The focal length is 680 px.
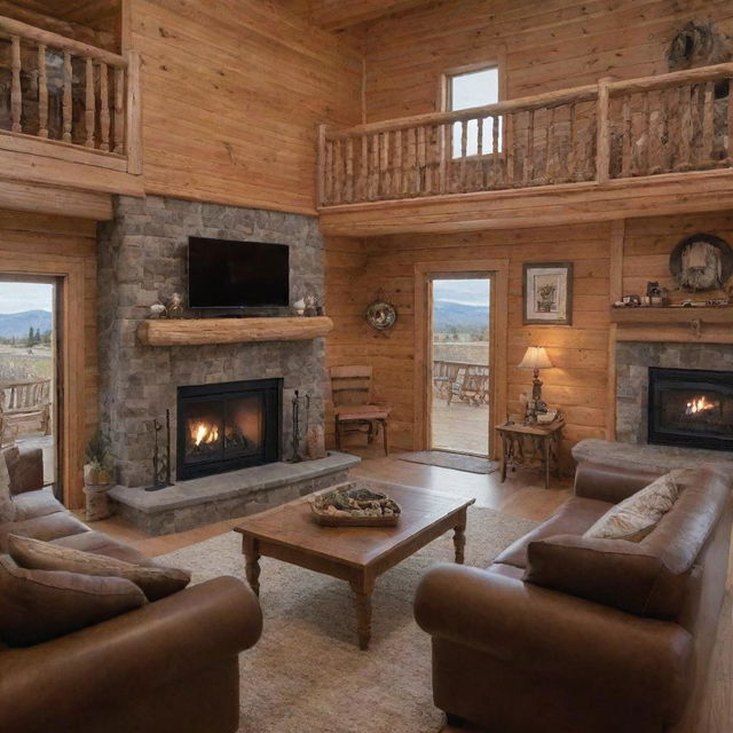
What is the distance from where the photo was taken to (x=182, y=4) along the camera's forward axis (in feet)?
17.7

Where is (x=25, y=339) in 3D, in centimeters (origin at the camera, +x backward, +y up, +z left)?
(-527, 21, 266)

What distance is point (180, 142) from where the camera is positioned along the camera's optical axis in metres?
5.48

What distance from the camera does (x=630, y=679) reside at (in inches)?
82.9

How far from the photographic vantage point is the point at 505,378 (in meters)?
7.01

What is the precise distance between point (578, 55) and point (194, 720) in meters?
6.38

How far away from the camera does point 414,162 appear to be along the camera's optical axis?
6.39m

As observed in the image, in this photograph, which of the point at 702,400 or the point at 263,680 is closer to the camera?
the point at 263,680

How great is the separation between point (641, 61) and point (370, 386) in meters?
4.22

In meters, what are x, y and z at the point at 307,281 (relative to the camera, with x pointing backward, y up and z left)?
(-6.62, 0.84, 0.58)

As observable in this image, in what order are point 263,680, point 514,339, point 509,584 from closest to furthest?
point 509,584, point 263,680, point 514,339

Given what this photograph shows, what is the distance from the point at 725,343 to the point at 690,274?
2.12ft

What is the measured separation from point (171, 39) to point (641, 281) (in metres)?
4.48

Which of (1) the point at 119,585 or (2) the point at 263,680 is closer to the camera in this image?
(1) the point at 119,585

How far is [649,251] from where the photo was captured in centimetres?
601

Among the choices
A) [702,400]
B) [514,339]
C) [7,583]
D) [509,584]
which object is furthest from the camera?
[514,339]

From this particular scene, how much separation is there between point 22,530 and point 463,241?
17.0ft

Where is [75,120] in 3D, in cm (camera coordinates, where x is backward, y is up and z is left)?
(-577, 210, 249)

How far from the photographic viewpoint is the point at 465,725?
267cm

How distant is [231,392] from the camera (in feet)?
19.9

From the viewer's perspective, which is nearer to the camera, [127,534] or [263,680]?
[263,680]

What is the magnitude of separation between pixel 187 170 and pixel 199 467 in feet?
8.17

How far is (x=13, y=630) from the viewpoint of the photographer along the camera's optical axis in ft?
6.58
